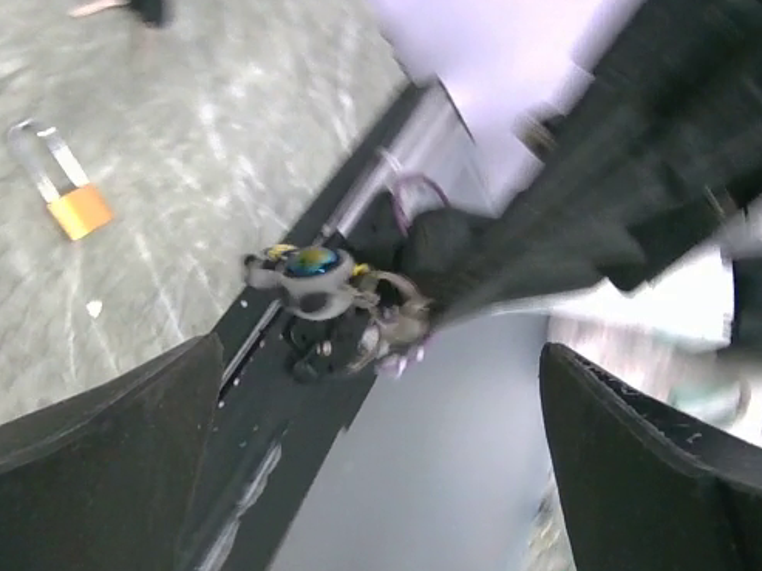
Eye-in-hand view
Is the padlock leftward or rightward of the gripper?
left
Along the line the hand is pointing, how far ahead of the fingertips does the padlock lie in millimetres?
182 millimetres
